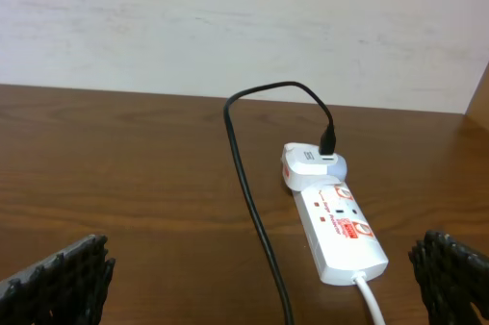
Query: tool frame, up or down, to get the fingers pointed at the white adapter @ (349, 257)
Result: Down.
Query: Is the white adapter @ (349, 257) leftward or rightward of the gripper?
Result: Right.
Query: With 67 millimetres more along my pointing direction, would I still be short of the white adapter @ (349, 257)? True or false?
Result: True.
